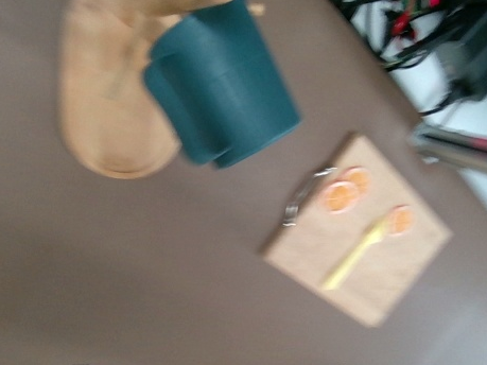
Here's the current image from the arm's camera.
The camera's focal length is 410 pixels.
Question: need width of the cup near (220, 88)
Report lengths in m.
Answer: Looks like 0.083 m.

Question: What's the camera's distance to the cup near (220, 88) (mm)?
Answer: It's roughly 273 mm from the lens.

